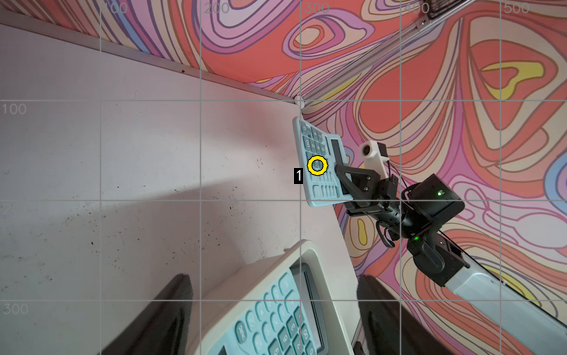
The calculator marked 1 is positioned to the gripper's right.
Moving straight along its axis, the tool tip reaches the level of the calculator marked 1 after 18.7 cm.
